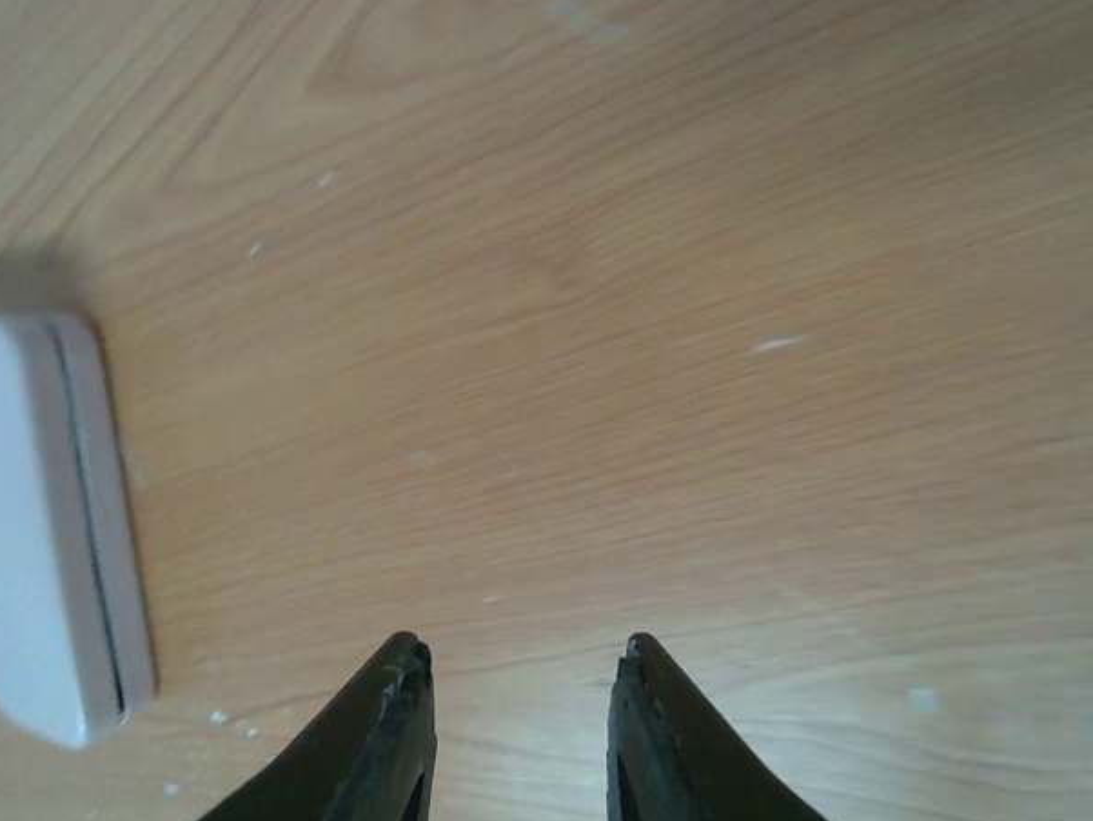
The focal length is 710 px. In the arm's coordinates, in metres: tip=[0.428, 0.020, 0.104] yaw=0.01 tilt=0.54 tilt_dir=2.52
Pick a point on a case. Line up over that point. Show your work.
Case: pixel (40, 522)
Going straight down, the gripper lands at: (685, 489)
Error right in the image ≈ -0.220 m
Error up in the image ≈ -0.029 m
Image right, in the arm's axes = (cos(yaw), sin(yaw)) = (cos(0.01), sin(0.01)) = (1.000, 0.010)
Image up, in the arm's axes = (-sin(yaw), cos(yaw)) = (-0.010, 1.000)
Move = error right · image right + error up · image up = -0.220 · (1.000, 0.010) + (-0.029) · (-0.010, 1.000) = (-0.220, -0.031) m
New position = tip + move = (0.428, 0.020) + (-0.220, -0.031) = (0.208, -0.011) m
Length of the move = √((-0.220)² + (-0.031)²) = 0.222 m
Already lined up (within 0.02 m)? 0.222 ≥ 0.02, so no
